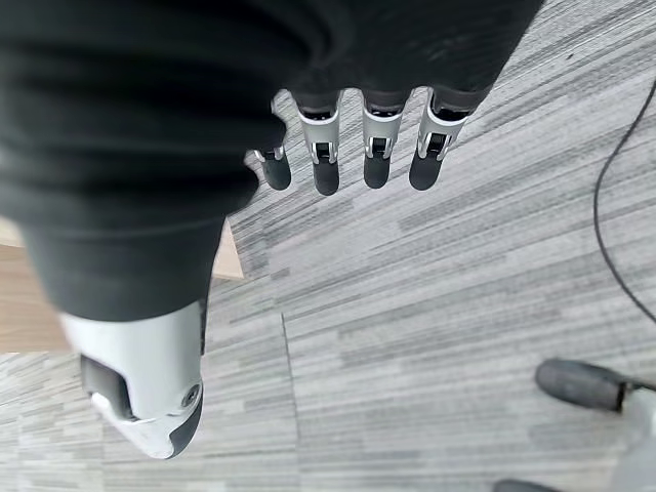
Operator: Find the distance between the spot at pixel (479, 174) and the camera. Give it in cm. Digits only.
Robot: 60.0
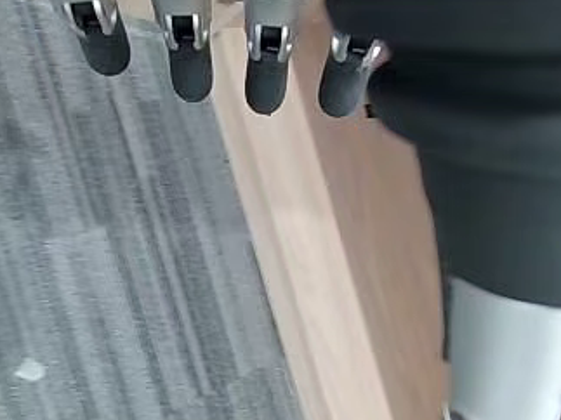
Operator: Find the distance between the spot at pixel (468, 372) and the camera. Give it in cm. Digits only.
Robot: 7.5
